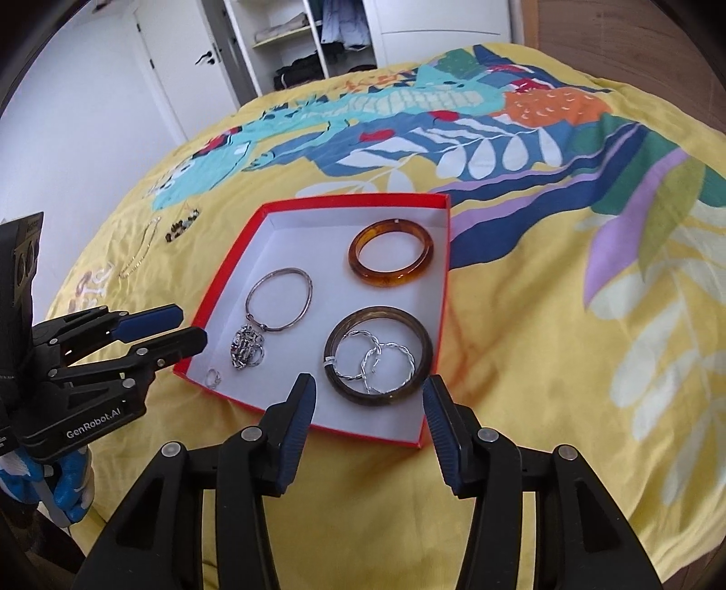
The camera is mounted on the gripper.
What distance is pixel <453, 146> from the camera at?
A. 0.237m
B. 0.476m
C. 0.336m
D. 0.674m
C

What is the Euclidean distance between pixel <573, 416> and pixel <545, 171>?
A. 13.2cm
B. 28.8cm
B

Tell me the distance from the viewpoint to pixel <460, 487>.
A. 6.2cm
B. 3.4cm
A

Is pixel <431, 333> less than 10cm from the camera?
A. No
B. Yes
A

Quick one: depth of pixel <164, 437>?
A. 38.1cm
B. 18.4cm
B

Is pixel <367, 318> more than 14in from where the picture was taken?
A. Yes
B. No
B

